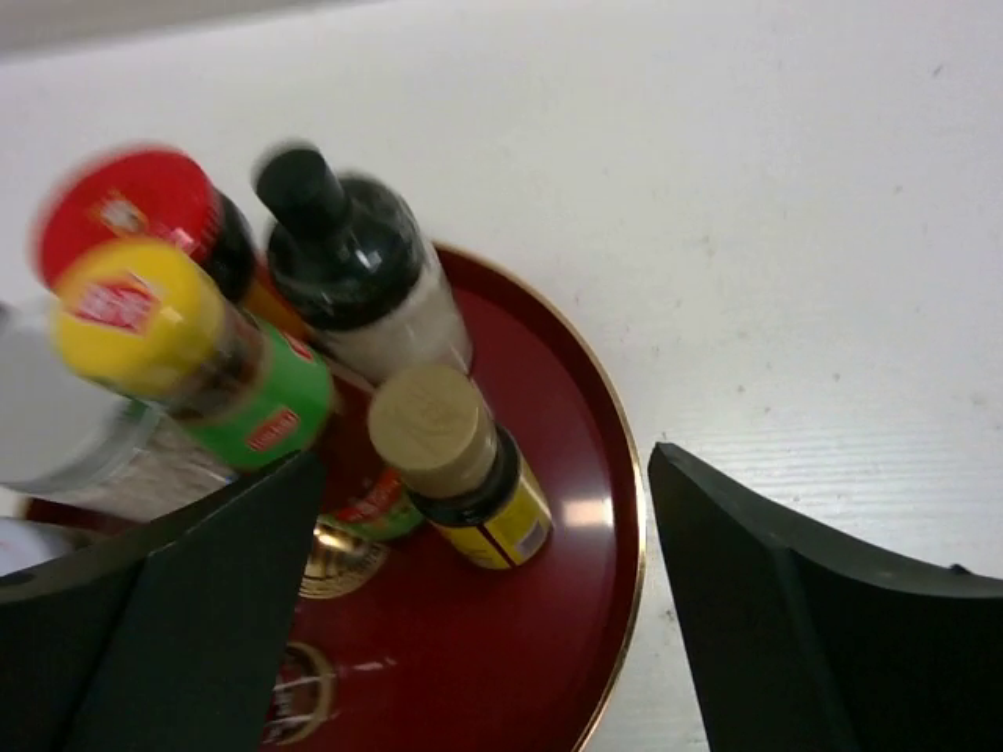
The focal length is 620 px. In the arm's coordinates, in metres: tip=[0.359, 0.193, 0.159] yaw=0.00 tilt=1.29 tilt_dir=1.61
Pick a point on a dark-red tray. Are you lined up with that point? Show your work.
Dark-red tray: at (455, 657)
Where the gripper would land if it went straight down: (513, 507)
Gap right in the picture ≈ -0.039 m
Gap up in the picture ≈ -0.044 m
Picture right, in the arm's axes = (cos(yaw), sin(yaw)) = (cos(0.00), sin(0.00)) = (1.000, 0.000)
Picture up, in the arm's axes = (-sin(yaw), cos(yaw)) = (0.000, 1.000)
Move = gap right × picture right + gap up × picture up = -0.039 × (1.000, 0.000) + (-0.044) × (0.000, 1.000) = (-0.039, -0.044) m
New position = tip + move = (0.359, 0.193) + (-0.039, -0.044) = (0.320, 0.149) m
Length of the move = √((-0.039)² + (-0.044)²) = 0.059 m
Lined up (within 0.02 m)? 0.059 ≥ 0.02, so no
